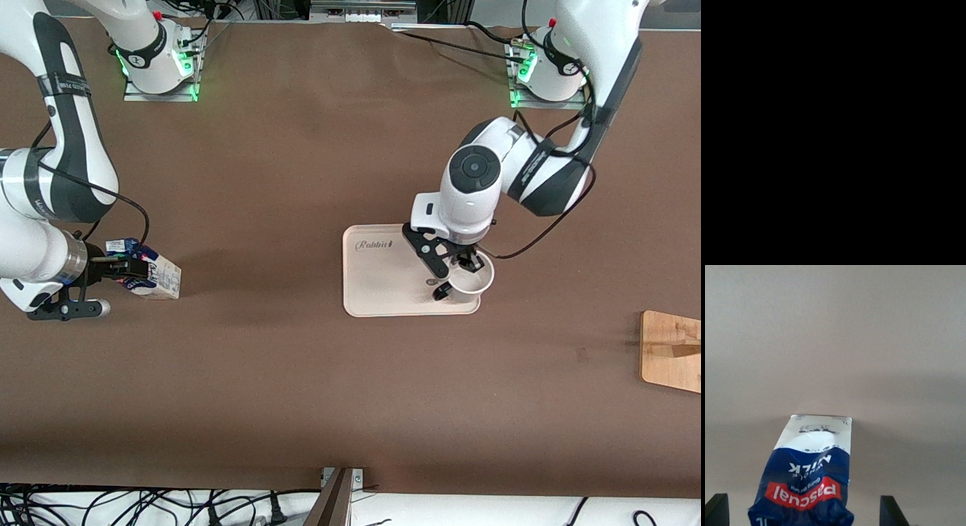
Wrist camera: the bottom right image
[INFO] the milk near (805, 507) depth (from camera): 6 inches
